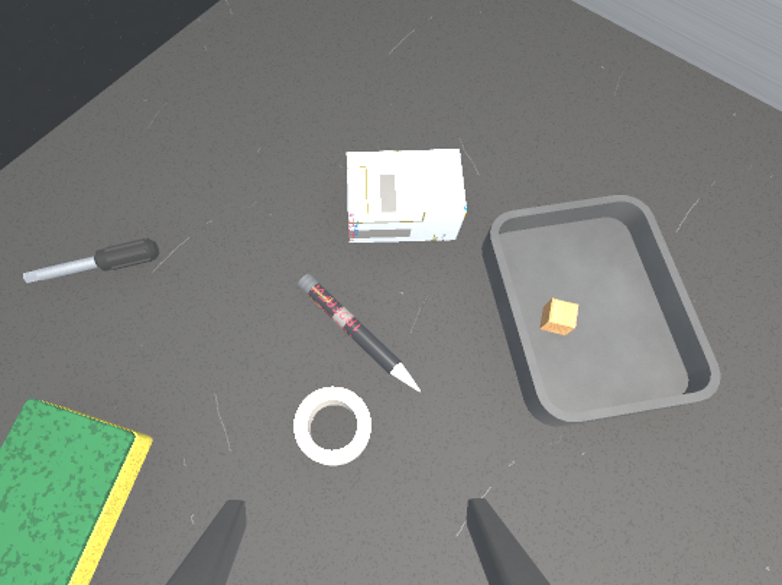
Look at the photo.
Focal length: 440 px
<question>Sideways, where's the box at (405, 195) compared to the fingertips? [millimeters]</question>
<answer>About 35 millimeters right, I think.</answer>
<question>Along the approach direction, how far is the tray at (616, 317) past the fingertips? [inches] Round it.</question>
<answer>8 inches forward.</answer>
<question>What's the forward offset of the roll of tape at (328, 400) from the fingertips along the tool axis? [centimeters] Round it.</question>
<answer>About 16 centimeters along the axis.</answer>
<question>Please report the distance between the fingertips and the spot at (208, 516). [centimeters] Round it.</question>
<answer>Around 19 centimeters, I'd say.</answer>
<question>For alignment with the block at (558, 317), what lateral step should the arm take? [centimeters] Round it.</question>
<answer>Around 14 centimeters right.</answer>
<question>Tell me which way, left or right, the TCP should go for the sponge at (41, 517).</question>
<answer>left</answer>
